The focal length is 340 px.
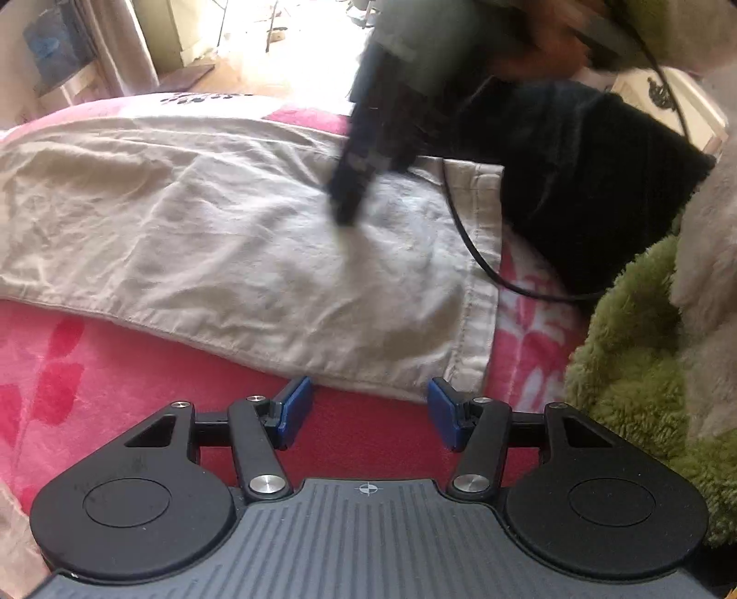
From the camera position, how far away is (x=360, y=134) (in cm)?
17.1

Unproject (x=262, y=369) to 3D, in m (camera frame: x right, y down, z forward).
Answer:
(-0.054, 0.034, 0.165)

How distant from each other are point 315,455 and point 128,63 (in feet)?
5.992

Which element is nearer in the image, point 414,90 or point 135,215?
point 414,90

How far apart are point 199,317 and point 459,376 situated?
14.1cm

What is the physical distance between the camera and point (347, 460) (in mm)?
149

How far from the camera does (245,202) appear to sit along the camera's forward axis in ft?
0.701

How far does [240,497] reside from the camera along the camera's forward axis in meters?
0.061

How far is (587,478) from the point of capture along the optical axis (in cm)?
5.6

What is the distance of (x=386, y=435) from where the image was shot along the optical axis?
0.511ft

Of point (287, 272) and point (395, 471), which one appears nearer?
point (395, 471)

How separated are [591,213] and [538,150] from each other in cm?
6.0

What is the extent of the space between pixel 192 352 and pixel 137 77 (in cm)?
176.9

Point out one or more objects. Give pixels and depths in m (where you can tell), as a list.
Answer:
- hemmed cuff (479,285): 0.195 m
- black garment (599,184): 0.181 m
- beige trousers (239,239): 0.196 m
- black cable (465,239)
- pink blanket (68,368)
- green fleece (635,368)

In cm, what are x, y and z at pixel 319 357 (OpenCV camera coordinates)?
(-2.5, 2.7, 16.9)

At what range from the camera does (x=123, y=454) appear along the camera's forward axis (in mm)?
61

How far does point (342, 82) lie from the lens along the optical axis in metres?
1.278

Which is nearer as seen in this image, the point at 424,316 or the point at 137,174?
the point at 424,316
